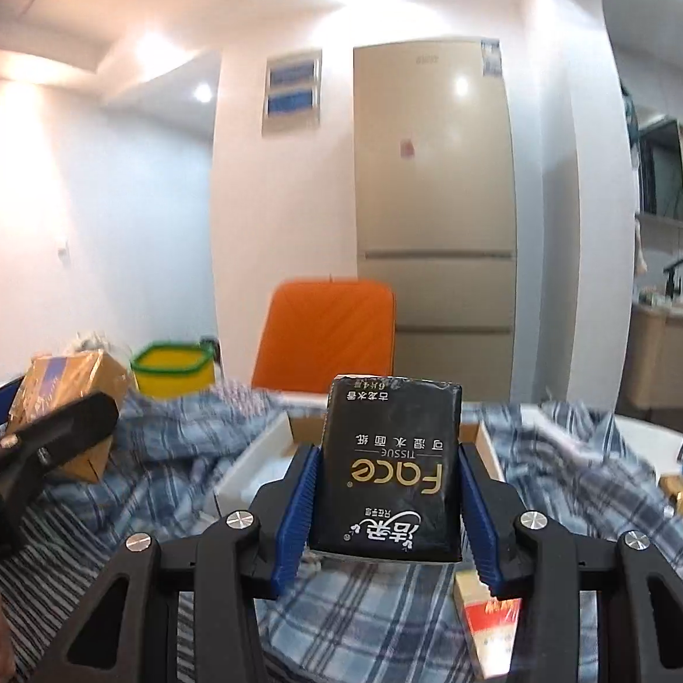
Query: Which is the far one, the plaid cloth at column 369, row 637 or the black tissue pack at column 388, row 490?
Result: The plaid cloth
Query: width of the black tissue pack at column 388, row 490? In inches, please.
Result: About 1.7 inches
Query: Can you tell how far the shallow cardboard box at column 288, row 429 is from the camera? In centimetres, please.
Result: About 42.8 centimetres
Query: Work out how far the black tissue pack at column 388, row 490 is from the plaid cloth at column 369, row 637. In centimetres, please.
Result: About 16.8 centimetres
